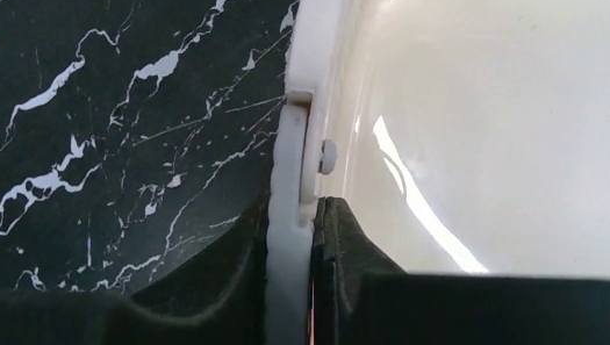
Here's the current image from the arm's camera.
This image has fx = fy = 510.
Now determine: point (385, 8) or point (97, 266), which is farther from the camera? Answer: point (97, 266)
Determine whether point (310, 242) or point (128, 8) is closer to the camera. Answer: point (310, 242)
Work out whether point (522, 96) or point (1, 173) is the more distant one. Answer: point (1, 173)
